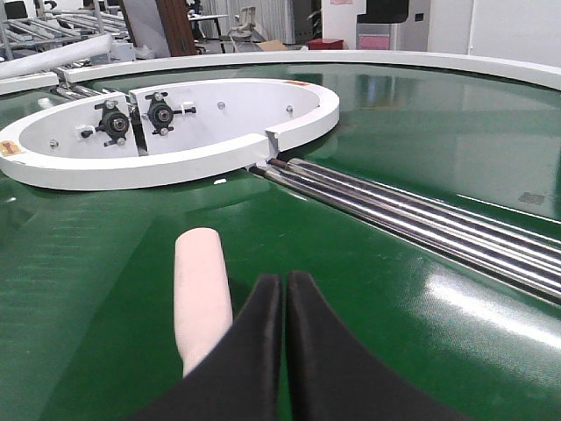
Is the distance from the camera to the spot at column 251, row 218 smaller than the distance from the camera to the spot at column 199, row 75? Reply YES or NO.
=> YES.
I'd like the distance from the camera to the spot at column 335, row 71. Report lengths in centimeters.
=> 138.5 centimetres.
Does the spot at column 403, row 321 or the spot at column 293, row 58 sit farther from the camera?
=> The spot at column 293, row 58.
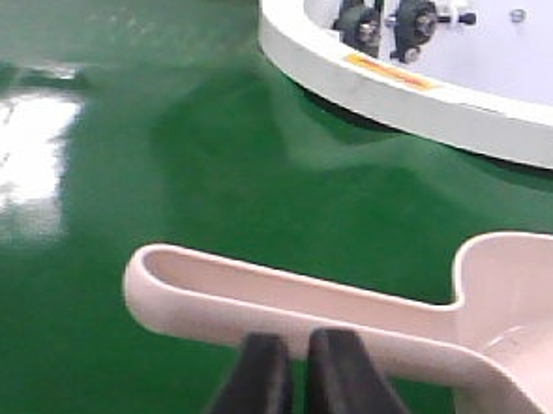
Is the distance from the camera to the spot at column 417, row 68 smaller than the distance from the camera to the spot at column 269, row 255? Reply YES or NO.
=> NO.
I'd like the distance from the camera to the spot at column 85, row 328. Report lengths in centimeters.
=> 41.9 centimetres.
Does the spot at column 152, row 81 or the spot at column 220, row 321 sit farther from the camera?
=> The spot at column 152, row 81.
